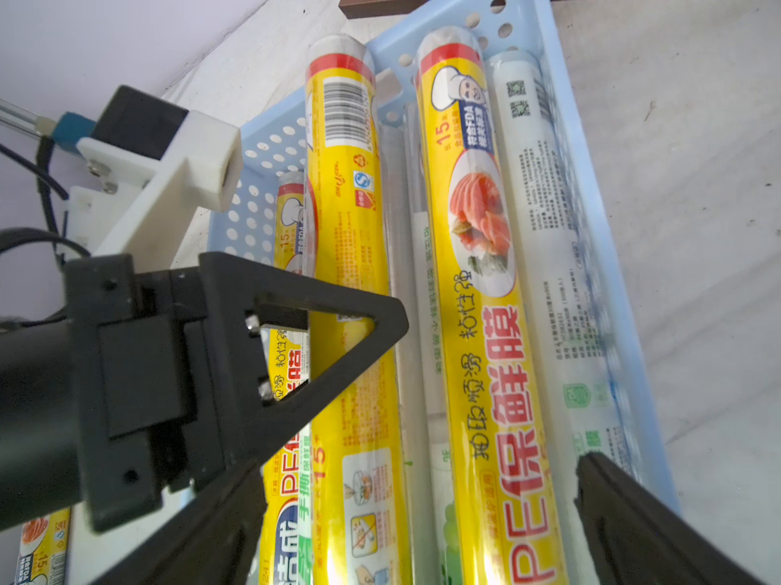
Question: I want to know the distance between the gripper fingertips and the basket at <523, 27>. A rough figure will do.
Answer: 221 mm

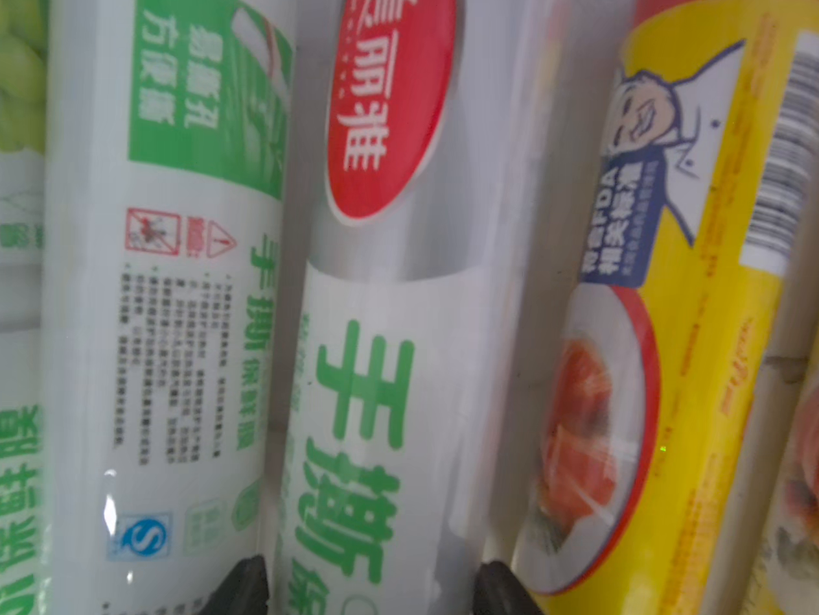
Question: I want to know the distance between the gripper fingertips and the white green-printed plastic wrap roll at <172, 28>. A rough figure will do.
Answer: 109 mm

